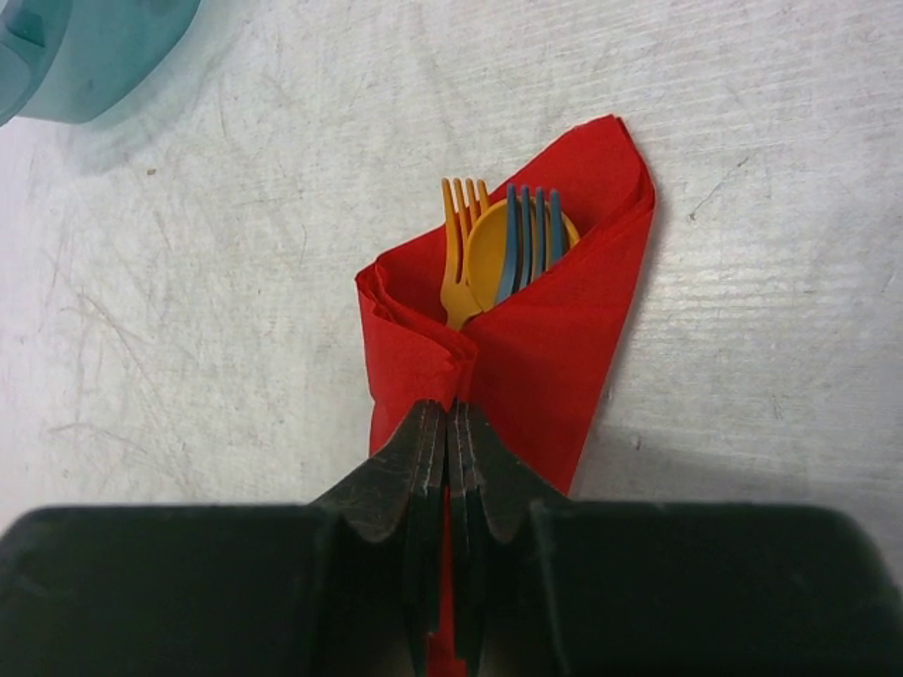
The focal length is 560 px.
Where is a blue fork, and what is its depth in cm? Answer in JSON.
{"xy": [534, 240], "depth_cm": 17.4}
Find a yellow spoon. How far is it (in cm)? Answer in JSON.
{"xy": [484, 260], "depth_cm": 18.5}
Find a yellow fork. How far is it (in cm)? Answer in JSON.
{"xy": [459, 302], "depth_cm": 19.1}
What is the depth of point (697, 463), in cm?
15.7
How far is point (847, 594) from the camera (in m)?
0.030
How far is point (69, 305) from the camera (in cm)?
41.0
